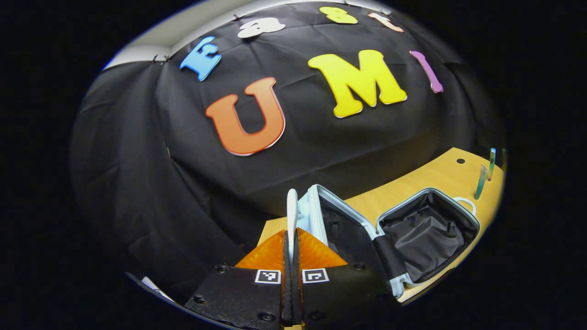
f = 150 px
pixel (193, 239) distance to camera: 43.8 centimeters.
pixel (246, 272)/pixel (353, 117) farther from lens: Pixel (353, 117).
pixel (351, 93) depth: 40.4 centimeters.
estimated 3D distance, pixel (413, 150) to pixel (384, 143): 16.8 centimeters.
depth of pixel (349, 118): 43.6 centimeters.
